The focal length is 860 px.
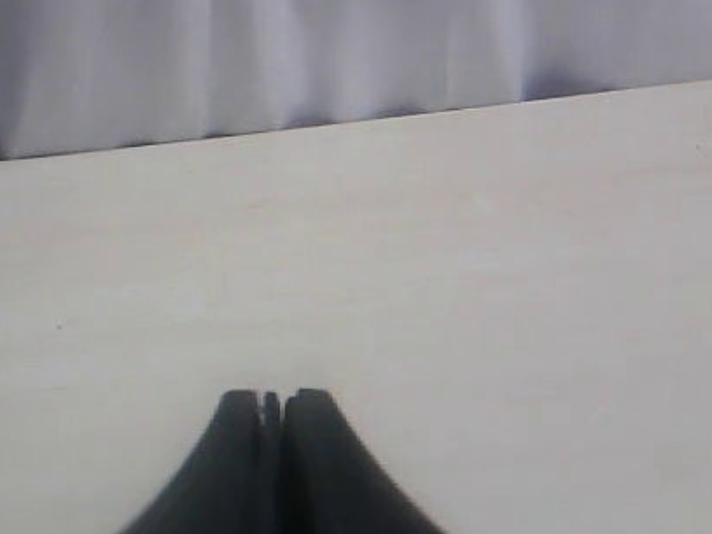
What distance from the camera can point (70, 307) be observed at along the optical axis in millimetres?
500

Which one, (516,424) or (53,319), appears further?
(53,319)

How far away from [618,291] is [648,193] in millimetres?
116

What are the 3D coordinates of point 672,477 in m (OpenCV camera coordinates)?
(0.131, 0.087, 0.373)

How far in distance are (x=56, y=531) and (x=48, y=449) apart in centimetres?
5.2

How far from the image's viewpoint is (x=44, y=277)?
0.529 m

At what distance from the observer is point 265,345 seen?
18.08 inches

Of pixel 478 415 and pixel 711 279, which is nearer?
pixel 478 415

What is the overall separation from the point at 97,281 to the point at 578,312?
28.3cm

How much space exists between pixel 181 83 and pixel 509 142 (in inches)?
9.96

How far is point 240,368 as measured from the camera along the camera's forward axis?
0.445 metres

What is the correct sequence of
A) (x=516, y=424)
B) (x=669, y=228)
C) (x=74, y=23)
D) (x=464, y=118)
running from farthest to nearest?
(x=464, y=118) > (x=74, y=23) > (x=669, y=228) > (x=516, y=424)

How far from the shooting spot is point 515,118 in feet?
2.246

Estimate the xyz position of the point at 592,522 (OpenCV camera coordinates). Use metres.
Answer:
(0.094, 0.102, 0.355)

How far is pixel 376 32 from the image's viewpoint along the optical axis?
656 mm

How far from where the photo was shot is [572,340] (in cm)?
45.1

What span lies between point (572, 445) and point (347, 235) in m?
0.213

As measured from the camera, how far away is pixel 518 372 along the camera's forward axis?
432 millimetres

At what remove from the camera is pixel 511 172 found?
0.609m

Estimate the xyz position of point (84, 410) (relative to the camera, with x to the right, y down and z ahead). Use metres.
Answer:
(-0.136, 0.072, 0.424)

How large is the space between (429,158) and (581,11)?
177mm

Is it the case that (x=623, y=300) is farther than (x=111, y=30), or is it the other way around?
(x=111, y=30)

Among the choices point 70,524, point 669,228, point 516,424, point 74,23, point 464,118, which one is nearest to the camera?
point 70,524
